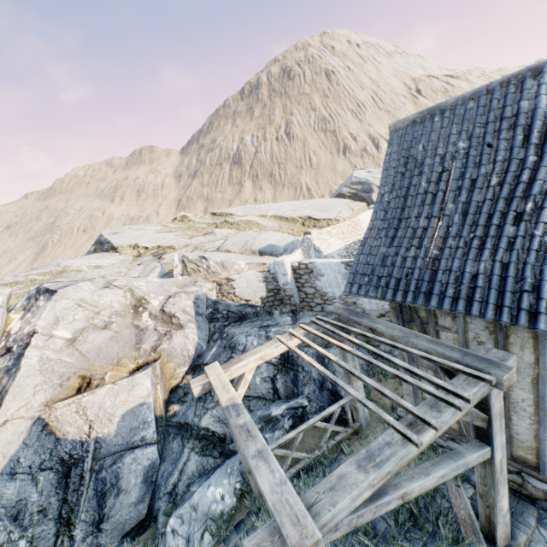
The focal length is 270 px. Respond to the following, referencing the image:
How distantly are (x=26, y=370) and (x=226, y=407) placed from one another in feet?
21.0

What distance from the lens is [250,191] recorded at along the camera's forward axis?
58750mm

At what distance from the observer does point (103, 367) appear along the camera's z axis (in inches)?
311

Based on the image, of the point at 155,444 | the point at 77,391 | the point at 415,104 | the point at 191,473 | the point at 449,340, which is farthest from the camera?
the point at 415,104

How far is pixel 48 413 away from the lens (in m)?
6.57

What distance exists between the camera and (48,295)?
8.73m

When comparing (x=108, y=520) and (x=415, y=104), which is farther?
(x=415, y=104)

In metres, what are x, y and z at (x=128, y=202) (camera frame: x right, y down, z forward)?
(-42.01, -20.70, 79.31)

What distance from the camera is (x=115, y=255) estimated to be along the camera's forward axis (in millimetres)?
17391

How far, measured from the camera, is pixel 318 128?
200 feet

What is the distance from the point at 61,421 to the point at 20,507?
5.10 ft

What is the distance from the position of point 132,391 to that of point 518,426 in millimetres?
7931

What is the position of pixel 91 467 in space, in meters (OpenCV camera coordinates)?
(-4.14, 4.40, 6.21)

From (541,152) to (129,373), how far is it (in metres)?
10.1

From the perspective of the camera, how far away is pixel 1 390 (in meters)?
6.66

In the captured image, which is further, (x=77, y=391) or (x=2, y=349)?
(x=2, y=349)

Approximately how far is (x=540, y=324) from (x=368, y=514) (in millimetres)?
2823

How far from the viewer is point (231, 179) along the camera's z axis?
6431cm

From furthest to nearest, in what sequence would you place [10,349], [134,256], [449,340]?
[134,256] > [10,349] > [449,340]

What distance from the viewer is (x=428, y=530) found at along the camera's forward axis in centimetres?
431

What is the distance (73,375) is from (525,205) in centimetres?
1031

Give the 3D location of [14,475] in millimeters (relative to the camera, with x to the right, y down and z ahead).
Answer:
(-5399, 4221, 5711)
